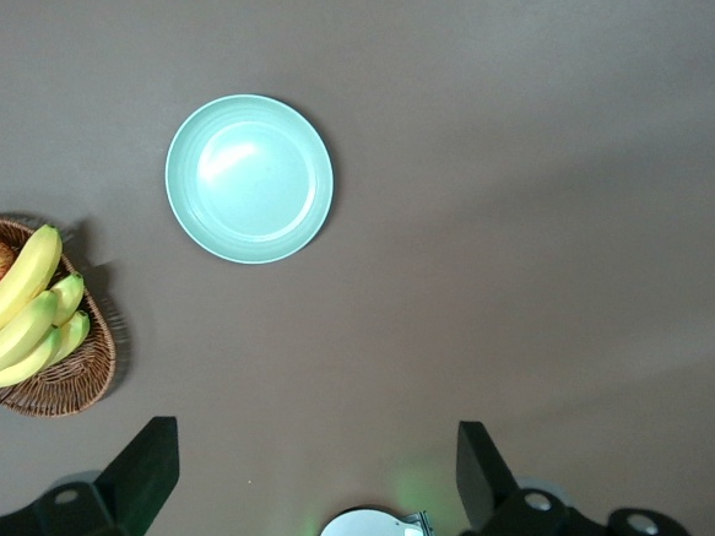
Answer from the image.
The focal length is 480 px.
Input: Please report the distance between the lens and the mint-green plate @ [248, 178].
Output: The mint-green plate @ [248, 178] sits about 0.580 metres away.
Input: Is the point at [330, 80] further away from the camera than the point at [206, 372]? Answer yes or no.
Output: no
Input: Which is closer to where the photo was taken from, the point at [86, 91] or the brown wicker basket @ [88, 374]?
Output: the point at [86, 91]
Input: The point at [361, 228]: less than 0.3 metres from camera? Answer yes or no.
Output: no
Input: How far off is the point at [204, 207] from whoever took this picture?
Output: The camera is 0.585 metres from the point at [204, 207].
Input: What is the direct line distance between the brown wicker basket @ [88, 374] and the point at [440, 156]?
Output: 0.551 metres
Input: Work out how far the point at [156, 232] is from the camera's viewpoint.
Output: Estimated at 0.600 metres.
Input: What depth does the camera see the point at [440, 156] at?
Output: Depth: 0.584 metres.
